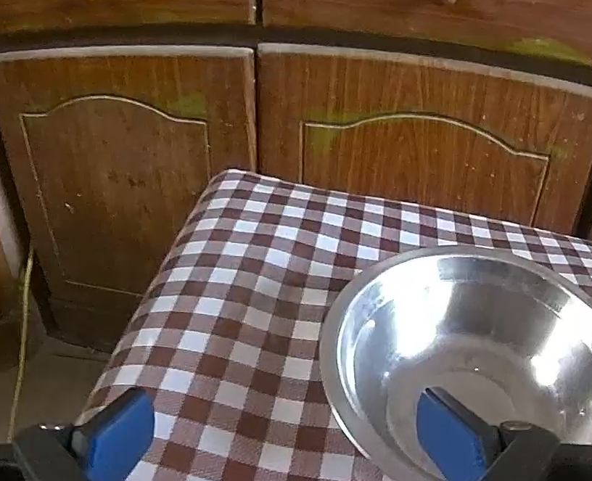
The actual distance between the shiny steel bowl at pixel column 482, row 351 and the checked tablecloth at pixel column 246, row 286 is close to 15.3 cm.
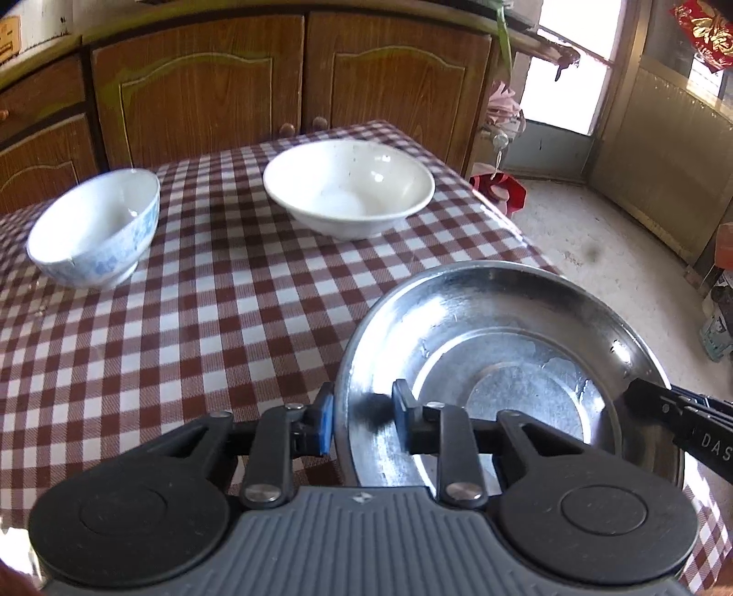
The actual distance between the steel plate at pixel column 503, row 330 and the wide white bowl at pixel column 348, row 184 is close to 22.0 cm.
